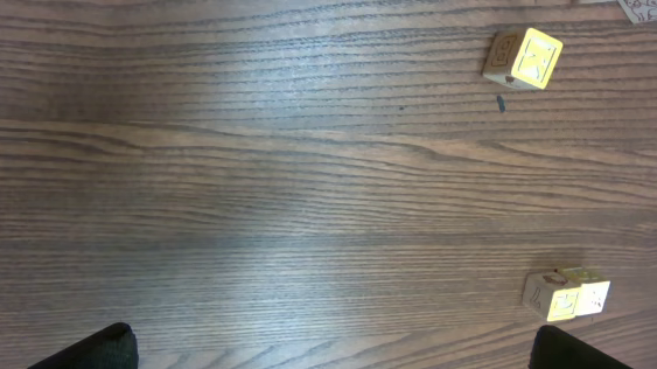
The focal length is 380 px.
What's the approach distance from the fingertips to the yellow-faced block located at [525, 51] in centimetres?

18.3 cm

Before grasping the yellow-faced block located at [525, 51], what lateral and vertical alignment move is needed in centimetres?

right by 12.3 cm and up by 5.8 cm

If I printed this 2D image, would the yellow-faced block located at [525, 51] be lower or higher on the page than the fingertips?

higher

